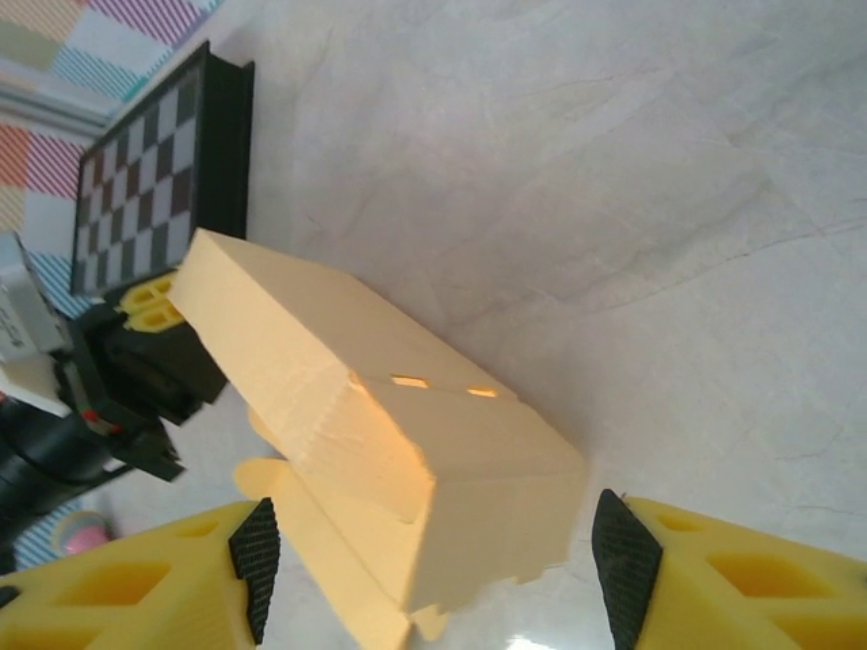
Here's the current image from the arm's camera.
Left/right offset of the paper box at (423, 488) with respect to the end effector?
Left by 0.1 in
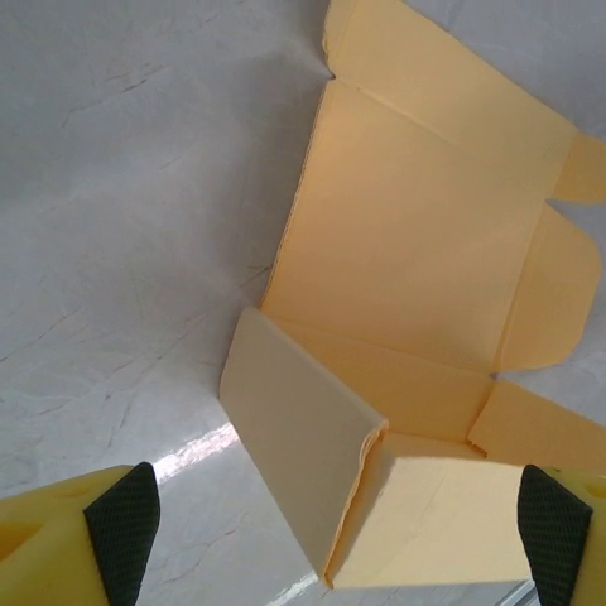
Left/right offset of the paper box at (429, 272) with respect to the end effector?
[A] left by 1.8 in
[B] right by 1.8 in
B
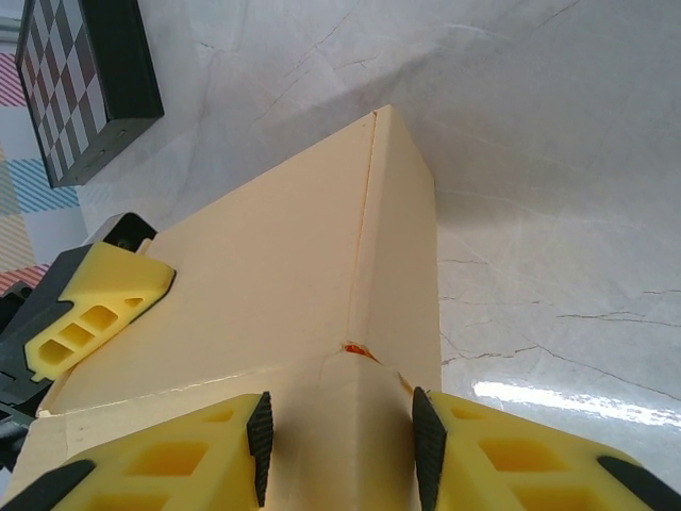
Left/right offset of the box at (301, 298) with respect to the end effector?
Left by 0.4 in
